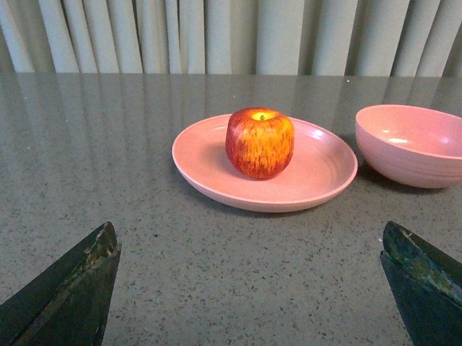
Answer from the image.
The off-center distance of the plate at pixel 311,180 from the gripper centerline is 9.3 cm right.
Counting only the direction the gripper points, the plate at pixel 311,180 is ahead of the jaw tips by 20.1 cm.
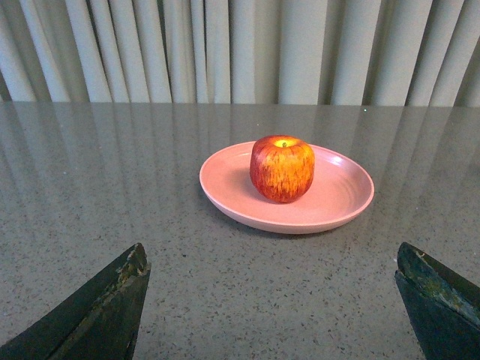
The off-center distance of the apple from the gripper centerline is 3.4 cm right.
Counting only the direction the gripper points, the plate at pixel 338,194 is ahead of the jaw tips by 21.8 cm.
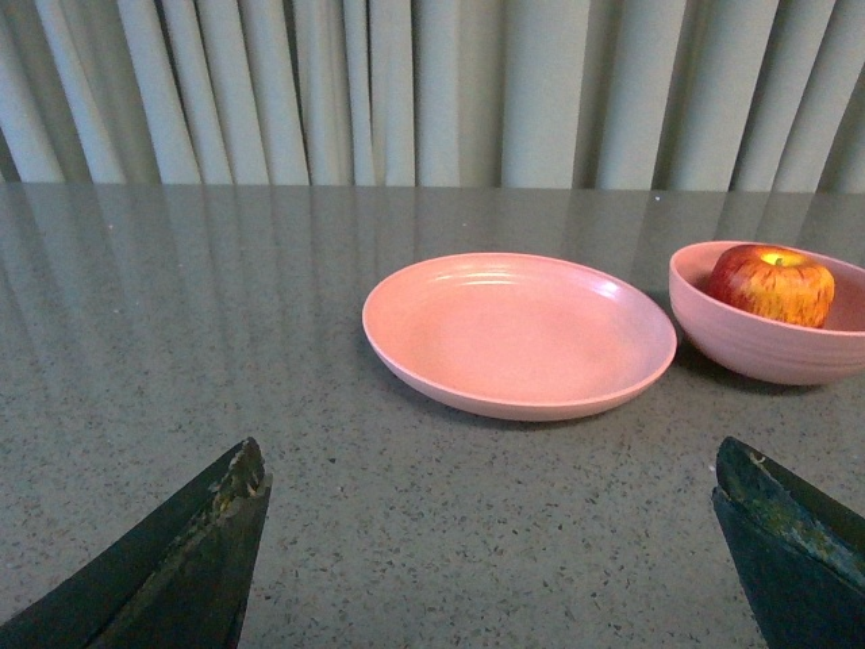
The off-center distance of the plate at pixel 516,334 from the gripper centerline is 4.9 cm right.
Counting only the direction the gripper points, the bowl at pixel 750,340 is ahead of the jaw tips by 17.5 cm.
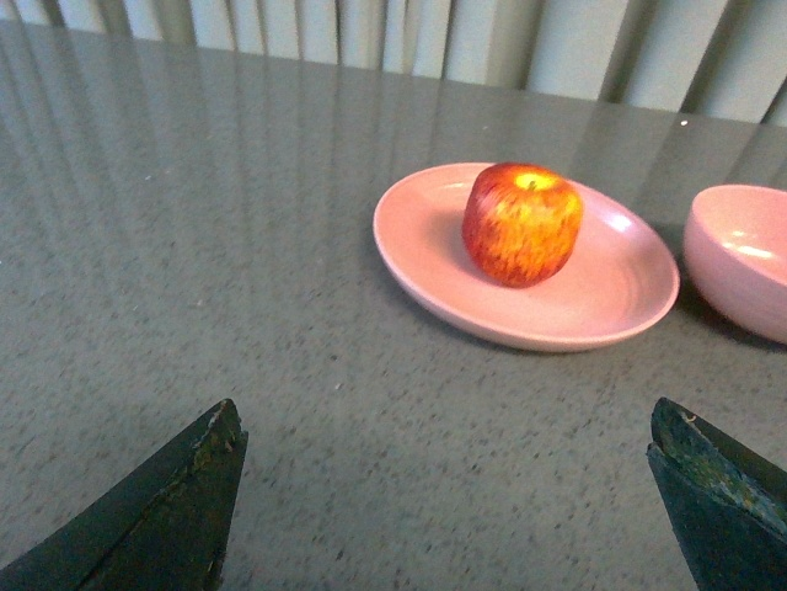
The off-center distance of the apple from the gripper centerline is 6.3 cm right.
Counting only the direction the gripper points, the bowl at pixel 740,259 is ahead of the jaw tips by 16.3 cm.
